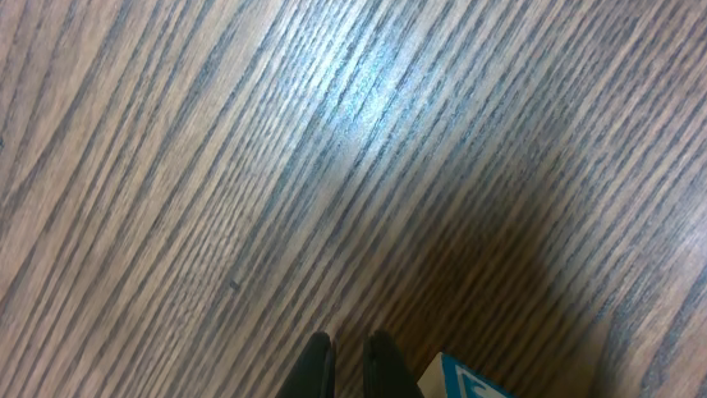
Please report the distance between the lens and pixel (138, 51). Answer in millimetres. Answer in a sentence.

The depth of pixel (138, 51) is 116 mm.

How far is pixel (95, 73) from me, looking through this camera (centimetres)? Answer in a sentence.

The distance from the camera to pixel (95, 73) is 11.8 cm.

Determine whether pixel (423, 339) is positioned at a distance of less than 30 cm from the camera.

Yes.

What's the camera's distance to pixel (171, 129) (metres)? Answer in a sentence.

The estimated depth of pixel (171, 129) from the camera is 0.116 m.

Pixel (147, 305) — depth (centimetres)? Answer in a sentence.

Relative to the camera, pixel (147, 305) sits at a depth of 12.0 cm.

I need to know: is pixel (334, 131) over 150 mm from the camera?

No.

